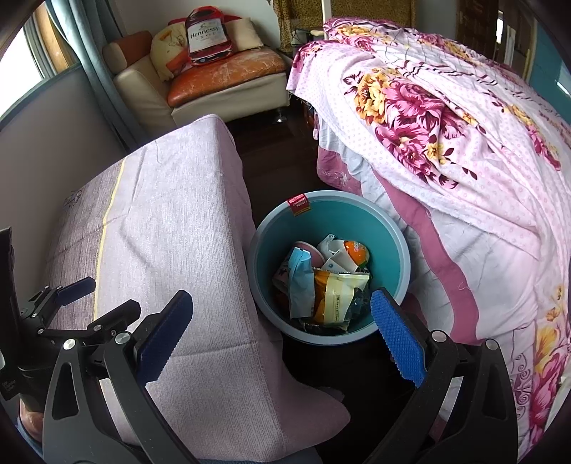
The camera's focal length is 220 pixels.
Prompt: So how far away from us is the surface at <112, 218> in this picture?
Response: 13.0 inches

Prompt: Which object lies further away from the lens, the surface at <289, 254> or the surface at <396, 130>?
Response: The surface at <289, 254>

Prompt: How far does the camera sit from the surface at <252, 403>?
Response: 6.6 inches

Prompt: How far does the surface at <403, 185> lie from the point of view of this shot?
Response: 11.3 inches

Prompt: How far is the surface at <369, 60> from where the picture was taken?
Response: 14.9 inches

